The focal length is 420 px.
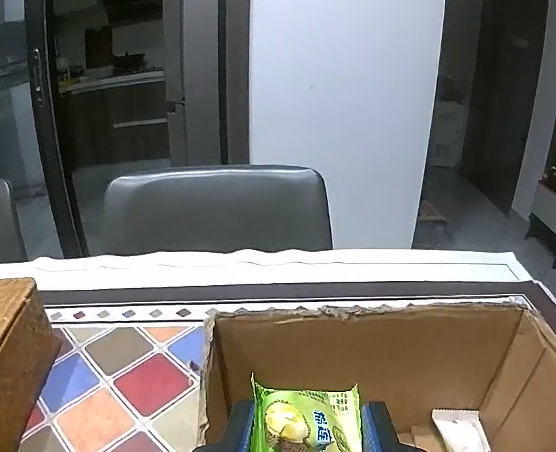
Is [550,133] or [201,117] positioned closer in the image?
[201,117]

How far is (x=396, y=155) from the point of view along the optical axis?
4.407 ft

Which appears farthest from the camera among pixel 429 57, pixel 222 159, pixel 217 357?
pixel 222 159

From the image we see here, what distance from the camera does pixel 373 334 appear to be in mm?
265

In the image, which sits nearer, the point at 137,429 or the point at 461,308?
the point at 461,308

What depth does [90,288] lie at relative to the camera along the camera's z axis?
55.1 cm

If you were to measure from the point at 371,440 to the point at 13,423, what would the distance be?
0.378m

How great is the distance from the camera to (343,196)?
140.6 centimetres

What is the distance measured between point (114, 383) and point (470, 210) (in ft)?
8.865

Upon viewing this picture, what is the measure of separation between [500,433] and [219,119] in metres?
1.274

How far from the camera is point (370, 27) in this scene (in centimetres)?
115.2

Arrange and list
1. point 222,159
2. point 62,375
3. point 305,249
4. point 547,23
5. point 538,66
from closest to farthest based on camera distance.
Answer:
point 62,375 → point 305,249 → point 222,159 → point 547,23 → point 538,66

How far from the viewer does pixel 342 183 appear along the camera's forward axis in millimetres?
1385

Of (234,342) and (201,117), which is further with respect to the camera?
(201,117)

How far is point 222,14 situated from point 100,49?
2.634 m

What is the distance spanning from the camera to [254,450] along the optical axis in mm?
99

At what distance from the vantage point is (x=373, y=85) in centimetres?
123.9

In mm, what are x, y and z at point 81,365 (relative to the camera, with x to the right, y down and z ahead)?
(-225, 146, 413)

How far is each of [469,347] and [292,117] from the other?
110.0 cm

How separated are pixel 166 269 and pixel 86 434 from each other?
0.293m

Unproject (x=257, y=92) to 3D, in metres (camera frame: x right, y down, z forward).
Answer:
(-0.068, -0.417, 1.243)

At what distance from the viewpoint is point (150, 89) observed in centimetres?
306.3

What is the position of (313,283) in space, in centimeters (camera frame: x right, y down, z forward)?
(4.8, 7.7, 55.4)
